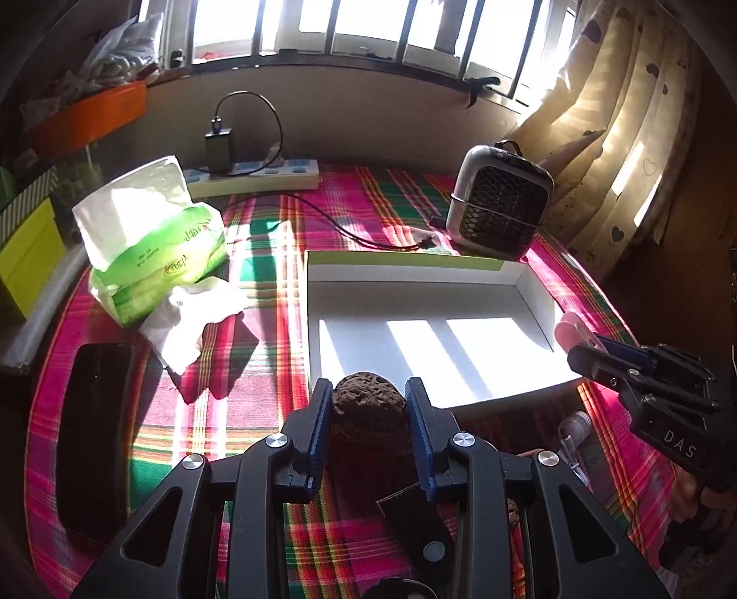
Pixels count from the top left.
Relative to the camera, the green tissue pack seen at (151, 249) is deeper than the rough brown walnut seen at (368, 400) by ten centimetres.
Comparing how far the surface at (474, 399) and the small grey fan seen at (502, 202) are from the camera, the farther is the small grey fan seen at (502, 202).
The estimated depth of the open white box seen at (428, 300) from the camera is twenty-six centimetres.
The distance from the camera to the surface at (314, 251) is twenty-three centimetres.
